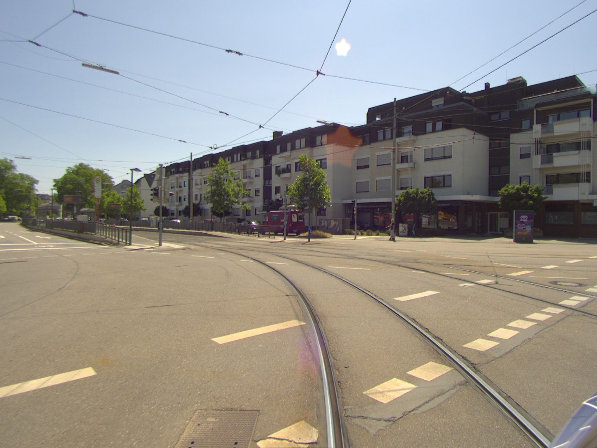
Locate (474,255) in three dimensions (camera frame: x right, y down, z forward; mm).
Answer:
(7581, 1290, 16043)

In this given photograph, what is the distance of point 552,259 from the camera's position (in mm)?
14446

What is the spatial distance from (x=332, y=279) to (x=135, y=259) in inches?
332

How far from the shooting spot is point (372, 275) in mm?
10091

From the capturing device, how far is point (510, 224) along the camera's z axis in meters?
38.1

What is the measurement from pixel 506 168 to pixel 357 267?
33.9 m

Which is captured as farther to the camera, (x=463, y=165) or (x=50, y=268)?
(x=463, y=165)

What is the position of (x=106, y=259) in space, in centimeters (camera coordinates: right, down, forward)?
(-726, 130, 1404)

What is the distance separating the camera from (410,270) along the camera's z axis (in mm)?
11068

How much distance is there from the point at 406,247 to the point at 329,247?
13.9ft

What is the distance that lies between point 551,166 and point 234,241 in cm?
3058

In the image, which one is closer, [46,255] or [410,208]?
[46,255]

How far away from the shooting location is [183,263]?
12.8 metres

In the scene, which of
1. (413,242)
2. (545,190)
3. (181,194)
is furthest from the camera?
(181,194)

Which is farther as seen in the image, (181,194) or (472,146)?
(181,194)

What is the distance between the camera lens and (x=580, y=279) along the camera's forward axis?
947cm

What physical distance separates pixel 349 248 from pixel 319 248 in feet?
5.68

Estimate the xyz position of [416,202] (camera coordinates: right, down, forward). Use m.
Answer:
(10.44, -1.88, 32.88)

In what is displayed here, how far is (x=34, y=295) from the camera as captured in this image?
24.3ft

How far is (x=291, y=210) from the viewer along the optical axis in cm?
3617

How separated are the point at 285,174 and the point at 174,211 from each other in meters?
36.2

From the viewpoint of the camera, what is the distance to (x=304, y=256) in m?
15.0

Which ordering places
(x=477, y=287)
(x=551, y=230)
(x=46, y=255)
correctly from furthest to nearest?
1. (x=551, y=230)
2. (x=46, y=255)
3. (x=477, y=287)
